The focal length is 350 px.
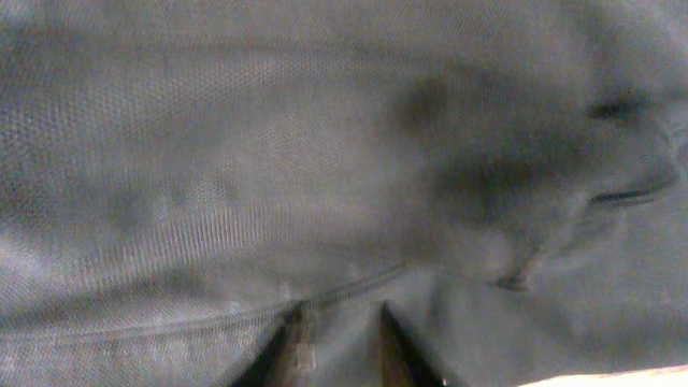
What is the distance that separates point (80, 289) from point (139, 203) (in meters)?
0.032

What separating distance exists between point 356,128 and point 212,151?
45 mm

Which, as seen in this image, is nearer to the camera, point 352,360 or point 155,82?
point 155,82

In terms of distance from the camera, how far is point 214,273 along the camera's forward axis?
111 mm

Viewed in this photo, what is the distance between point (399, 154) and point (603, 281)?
0.106 metres

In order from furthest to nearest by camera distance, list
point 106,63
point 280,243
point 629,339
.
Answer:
point 629,339, point 280,243, point 106,63

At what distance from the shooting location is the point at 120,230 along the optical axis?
0.103 m

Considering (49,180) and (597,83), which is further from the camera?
(597,83)

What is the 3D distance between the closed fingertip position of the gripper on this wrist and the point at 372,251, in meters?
0.031

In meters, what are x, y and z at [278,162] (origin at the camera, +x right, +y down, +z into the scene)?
(-0.021, -0.010, 0.109)

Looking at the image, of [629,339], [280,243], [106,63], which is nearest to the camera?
[106,63]

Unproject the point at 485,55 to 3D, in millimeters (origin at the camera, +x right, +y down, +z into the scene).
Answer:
(47, -46, 116)

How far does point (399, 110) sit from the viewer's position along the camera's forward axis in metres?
0.115

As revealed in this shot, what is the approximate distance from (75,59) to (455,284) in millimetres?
137

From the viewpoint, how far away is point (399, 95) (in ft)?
0.374

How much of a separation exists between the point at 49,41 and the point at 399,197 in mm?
105

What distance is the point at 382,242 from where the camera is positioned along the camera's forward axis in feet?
0.398

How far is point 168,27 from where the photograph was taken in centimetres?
9.1

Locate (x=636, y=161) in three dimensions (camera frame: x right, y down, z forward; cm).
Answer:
(10.9, -1.2, 12.8)

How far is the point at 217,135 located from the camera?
0.341 ft

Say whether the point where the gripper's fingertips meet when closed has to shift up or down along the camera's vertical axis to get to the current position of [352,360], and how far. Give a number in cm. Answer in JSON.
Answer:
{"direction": "down", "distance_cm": 2.8}

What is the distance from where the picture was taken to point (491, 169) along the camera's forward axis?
124 mm

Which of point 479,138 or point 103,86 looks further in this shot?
point 479,138

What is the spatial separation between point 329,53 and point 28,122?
0.081 m

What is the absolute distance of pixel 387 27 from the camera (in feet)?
0.344

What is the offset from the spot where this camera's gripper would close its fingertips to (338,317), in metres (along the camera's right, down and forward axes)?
(-0.001, 0.010, 0.028)

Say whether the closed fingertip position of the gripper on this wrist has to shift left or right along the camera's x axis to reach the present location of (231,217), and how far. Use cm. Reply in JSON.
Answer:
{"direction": "left", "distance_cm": 3.4}
